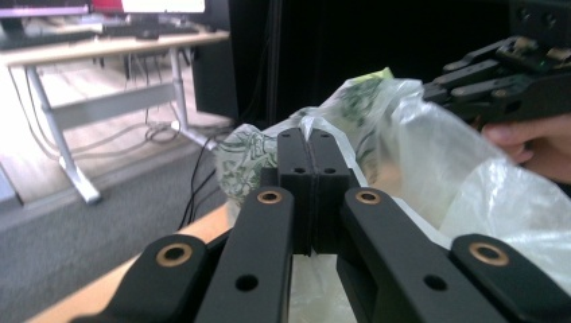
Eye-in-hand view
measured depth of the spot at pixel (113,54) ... 1.25 meters
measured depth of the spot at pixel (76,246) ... 1.28 meters
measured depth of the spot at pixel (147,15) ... 1.63 meters
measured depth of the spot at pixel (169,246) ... 0.06 meters
